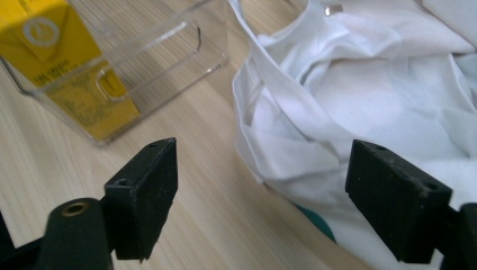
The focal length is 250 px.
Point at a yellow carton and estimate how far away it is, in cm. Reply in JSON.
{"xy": [48, 46], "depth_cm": 13.1}
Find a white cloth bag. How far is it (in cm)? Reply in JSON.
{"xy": [358, 75], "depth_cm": 23.7}
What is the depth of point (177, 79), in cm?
24.0
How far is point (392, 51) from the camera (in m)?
0.218
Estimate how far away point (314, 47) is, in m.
0.228
